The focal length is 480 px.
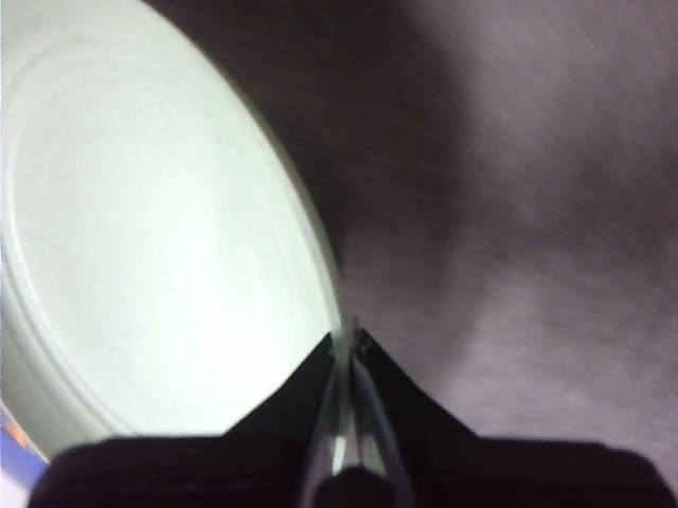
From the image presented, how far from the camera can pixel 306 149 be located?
0.17m

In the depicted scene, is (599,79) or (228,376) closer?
(599,79)

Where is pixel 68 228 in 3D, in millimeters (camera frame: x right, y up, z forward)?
(-110, 10, 190)

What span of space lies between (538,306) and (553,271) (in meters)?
0.01

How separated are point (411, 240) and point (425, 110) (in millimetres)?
41

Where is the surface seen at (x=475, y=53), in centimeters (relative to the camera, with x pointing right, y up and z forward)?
(3.7, 5.8, 13.9)

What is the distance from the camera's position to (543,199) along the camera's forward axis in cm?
13.9

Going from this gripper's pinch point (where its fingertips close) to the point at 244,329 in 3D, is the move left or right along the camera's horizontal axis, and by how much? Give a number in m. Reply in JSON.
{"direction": "left", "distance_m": 0.036}

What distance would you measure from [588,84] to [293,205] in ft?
0.28

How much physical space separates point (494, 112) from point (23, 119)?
164 mm

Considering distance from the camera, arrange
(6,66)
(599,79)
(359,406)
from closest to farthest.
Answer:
(359,406)
(599,79)
(6,66)

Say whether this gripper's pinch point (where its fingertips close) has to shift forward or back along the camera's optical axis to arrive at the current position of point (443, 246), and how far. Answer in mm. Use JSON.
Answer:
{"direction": "forward", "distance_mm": 20}

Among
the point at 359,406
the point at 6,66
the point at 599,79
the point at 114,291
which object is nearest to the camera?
the point at 359,406

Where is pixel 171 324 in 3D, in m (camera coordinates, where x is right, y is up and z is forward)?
(-0.067, -0.027, 0.182)

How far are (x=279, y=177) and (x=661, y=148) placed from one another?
0.10 m

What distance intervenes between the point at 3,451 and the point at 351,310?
30.0 centimetres

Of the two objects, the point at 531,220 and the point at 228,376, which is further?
the point at 228,376

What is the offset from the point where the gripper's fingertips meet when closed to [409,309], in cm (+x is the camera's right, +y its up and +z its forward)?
(2.1, 0.6, 2.9)

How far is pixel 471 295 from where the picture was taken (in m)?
0.15

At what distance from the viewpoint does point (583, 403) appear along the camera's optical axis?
14.5 cm

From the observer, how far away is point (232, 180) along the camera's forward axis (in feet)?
0.49

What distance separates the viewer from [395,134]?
0.506 ft

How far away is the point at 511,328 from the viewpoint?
150 millimetres

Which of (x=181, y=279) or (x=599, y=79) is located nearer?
(x=599, y=79)

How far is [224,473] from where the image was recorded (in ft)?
0.17

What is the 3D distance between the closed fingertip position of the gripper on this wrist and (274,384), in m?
0.04

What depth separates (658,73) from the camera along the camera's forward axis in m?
0.12
